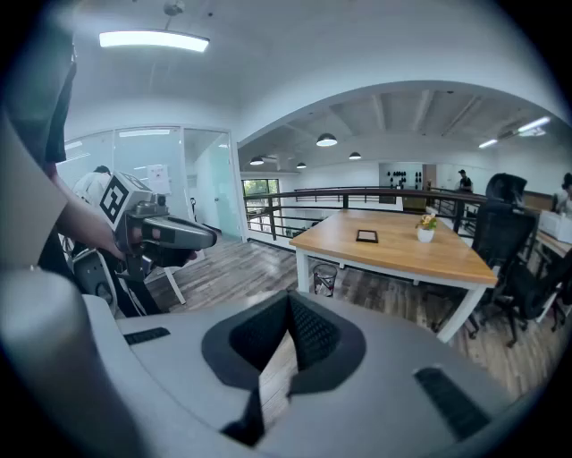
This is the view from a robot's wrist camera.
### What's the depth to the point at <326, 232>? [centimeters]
82.9

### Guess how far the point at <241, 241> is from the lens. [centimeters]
291.4

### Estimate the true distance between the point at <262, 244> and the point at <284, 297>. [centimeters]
267.3

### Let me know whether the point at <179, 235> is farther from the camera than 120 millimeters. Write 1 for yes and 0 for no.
1

